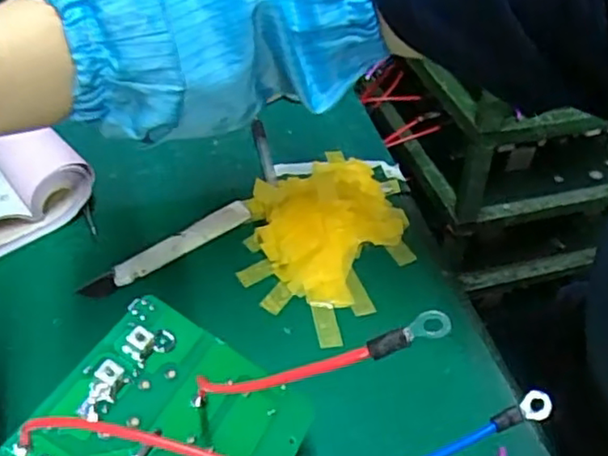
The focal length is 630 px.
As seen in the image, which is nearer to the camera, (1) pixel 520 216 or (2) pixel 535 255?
(1) pixel 520 216

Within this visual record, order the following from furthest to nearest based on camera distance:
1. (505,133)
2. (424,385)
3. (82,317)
1. (505,133)
2. (82,317)
3. (424,385)

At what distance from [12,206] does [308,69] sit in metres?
0.275

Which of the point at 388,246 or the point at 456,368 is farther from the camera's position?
the point at 388,246

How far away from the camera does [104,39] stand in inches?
10.15

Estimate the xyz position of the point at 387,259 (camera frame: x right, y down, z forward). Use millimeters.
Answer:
(63, 24, 473)

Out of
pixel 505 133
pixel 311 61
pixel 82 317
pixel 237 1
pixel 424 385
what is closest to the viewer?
pixel 237 1

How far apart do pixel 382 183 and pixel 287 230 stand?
0.335 feet

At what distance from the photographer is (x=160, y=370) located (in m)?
0.316

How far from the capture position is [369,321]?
432mm

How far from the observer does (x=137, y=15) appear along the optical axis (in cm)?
25.5

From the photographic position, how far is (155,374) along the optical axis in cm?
31.3

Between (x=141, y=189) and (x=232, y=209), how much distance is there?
84mm

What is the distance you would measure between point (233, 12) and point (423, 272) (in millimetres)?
256

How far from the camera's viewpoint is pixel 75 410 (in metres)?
0.289

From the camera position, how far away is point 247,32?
283 millimetres

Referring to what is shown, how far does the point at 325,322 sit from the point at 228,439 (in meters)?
0.136

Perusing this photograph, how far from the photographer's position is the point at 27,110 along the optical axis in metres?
0.257

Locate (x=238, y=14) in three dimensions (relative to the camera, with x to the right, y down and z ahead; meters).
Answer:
(-0.028, -0.092, 0.277)

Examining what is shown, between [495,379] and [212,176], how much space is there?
29.0 centimetres

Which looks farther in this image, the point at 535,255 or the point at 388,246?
the point at 535,255

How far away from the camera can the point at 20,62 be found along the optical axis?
0.242 m

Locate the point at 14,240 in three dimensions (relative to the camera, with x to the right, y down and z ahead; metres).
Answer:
(-0.209, 0.009, 0.473)
